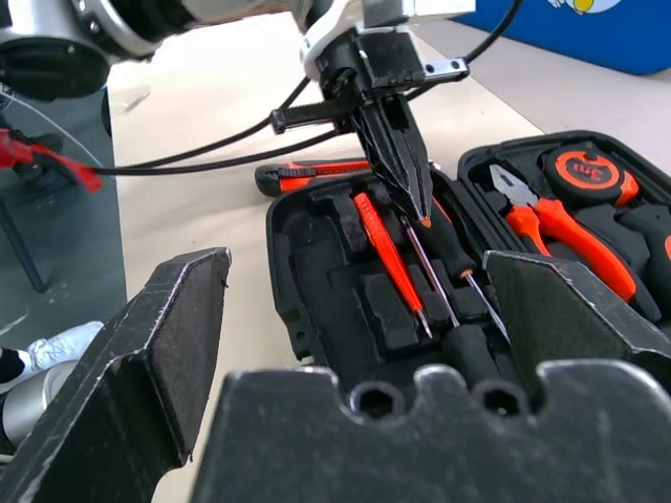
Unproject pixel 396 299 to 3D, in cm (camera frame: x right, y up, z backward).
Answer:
(3.9, -2.8, -24.9)

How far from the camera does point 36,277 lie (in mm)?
1075

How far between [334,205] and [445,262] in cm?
8.8

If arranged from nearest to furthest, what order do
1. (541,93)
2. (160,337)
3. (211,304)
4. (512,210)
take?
(160,337)
(211,304)
(512,210)
(541,93)

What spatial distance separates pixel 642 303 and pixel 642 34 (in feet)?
1.122

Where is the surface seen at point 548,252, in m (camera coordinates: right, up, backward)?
(0.139, 0.000, -0.266)

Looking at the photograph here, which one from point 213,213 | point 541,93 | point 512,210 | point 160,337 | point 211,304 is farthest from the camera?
point 541,93

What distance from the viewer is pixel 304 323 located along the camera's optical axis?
23.4 centimetres

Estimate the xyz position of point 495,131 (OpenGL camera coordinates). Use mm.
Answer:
(153, 113, -390)

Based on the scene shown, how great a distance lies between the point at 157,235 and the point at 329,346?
0.172m

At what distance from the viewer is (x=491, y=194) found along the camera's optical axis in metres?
0.298

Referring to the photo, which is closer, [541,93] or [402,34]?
[402,34]

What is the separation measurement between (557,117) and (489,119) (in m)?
0.066

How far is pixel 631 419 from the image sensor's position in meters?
0.046

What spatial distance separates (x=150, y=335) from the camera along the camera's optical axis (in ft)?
0.198

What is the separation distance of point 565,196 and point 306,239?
7.41 inches

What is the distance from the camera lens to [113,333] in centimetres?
6.2

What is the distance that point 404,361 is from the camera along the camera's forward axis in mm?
237

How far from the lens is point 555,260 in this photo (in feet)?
0.259

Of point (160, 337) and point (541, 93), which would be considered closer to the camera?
point (160, 337)

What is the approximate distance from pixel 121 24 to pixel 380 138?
17.4 centimetres

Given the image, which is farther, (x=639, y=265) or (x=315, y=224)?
(x=315, y=224)

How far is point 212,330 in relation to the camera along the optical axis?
8.9cm
